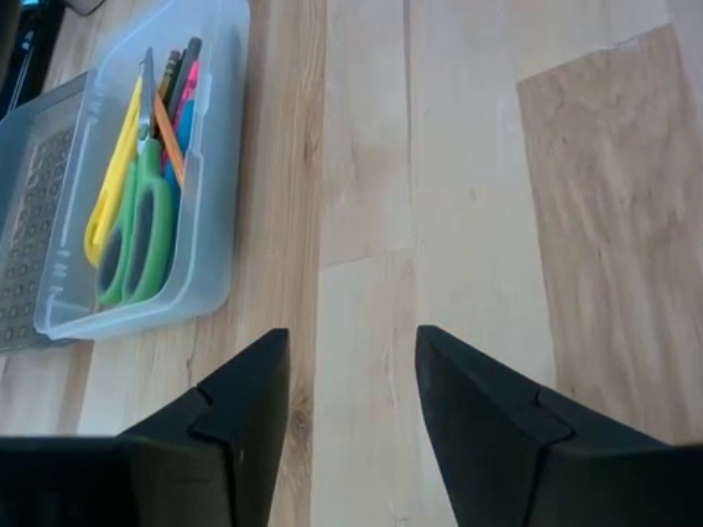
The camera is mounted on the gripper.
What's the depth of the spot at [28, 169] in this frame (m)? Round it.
About 0.41 m

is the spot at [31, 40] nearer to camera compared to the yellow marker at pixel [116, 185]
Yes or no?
No

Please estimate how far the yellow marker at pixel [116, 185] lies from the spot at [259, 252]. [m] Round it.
About 0.13 m

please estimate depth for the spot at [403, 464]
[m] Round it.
About 0.16 m

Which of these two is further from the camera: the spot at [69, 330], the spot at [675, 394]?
The spot at [69, 330]

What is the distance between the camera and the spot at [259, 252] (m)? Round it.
About 0.23 m

